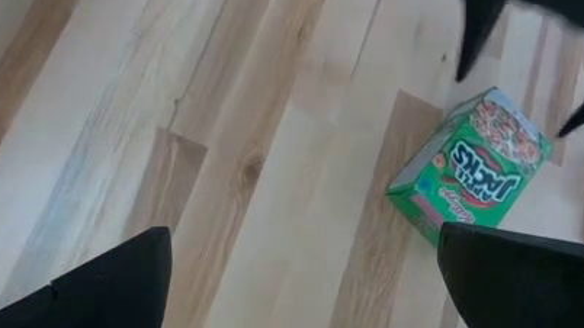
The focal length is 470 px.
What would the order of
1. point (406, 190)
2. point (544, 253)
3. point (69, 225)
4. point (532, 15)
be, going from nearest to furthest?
point (544, 253) → point (69, 225) → point (406, 190) → point (532, 15)

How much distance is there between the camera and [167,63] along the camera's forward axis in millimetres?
354

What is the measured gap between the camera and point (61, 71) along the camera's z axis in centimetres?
32.6

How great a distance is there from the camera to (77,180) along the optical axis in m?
0.314

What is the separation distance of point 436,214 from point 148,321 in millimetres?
300

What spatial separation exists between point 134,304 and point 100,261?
0.010 metres

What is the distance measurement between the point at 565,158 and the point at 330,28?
261 millimetres

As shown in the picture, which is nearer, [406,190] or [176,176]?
[176,176]

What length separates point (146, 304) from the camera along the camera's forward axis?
0.287 feet

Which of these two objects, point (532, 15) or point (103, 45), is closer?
point (103, 45)

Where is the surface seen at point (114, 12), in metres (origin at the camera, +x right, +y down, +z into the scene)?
(-0.135, -0.115, 0.348)

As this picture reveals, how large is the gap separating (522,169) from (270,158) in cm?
20.2

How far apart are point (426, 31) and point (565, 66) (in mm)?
161

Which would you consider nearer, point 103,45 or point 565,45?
point 103,45

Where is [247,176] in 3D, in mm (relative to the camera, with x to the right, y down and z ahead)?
(-34, 9, 357)

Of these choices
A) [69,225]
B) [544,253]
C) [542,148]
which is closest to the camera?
[544,253]

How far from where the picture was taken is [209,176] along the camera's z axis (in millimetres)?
347

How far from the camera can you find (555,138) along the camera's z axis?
464mm

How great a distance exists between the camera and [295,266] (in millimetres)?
355

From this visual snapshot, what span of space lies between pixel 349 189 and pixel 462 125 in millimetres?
102

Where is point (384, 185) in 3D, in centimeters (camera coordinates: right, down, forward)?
(7.5, 1.7, 39.5)

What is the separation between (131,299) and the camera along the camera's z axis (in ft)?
0.267

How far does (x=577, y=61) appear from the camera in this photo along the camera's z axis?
49.9 cm
